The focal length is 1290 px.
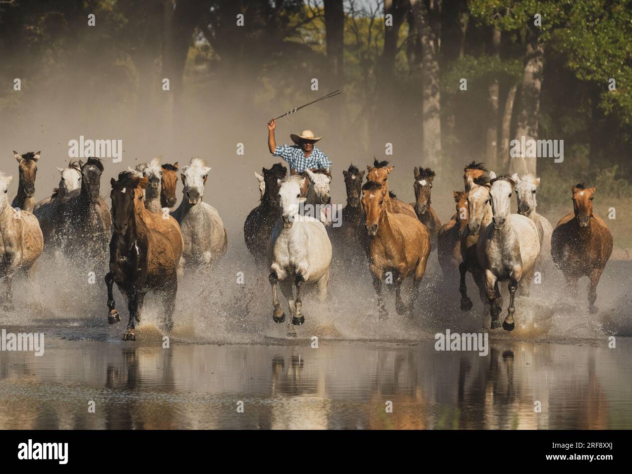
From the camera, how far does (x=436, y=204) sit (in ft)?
126

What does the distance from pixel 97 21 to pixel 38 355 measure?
4196 cm

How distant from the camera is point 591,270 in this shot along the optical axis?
1867 centimetres

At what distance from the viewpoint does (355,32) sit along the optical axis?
65126 millimetres

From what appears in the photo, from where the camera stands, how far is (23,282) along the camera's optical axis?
1993 centimetres

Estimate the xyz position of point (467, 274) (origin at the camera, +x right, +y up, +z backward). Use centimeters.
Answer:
(250, -62, -2117)

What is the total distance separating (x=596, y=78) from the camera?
35.9 m

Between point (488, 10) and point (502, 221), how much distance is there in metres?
21.4

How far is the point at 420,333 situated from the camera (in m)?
16.5

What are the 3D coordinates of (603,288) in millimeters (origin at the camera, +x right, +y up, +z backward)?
(4927, -889, -22065)

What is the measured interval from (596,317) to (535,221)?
189 centimetres

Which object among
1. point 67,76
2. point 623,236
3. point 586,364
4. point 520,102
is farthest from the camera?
point 67,76

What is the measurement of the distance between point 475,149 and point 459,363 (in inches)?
1420

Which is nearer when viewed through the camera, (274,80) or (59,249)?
(59,249)

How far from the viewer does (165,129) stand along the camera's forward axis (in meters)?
52.2

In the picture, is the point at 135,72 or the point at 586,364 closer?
the point at 586,364

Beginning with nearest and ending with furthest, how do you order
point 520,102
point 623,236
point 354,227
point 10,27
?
point 354,227 < point 623,236 < point 520,102 < point 10,27

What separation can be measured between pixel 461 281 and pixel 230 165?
42112 millimetres

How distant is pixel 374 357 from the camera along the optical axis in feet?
45.5

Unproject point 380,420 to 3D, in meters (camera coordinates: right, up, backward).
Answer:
(0.49, -1.41, -9.84)

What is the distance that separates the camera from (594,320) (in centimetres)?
1774

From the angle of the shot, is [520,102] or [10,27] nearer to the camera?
[520,102]
